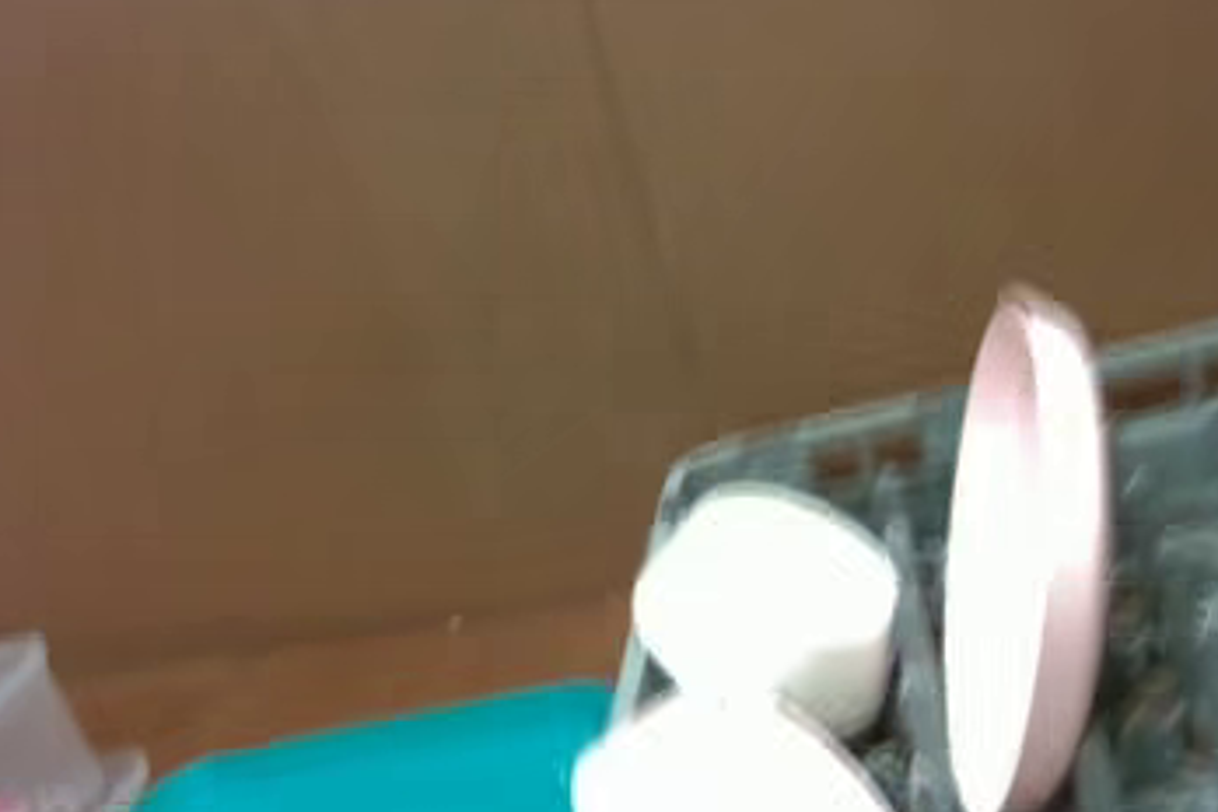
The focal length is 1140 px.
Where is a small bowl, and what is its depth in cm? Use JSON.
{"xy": [1023, 726], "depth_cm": 33.4}
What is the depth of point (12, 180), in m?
0.67
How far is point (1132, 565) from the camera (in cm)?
54.6
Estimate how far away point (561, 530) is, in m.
0.71
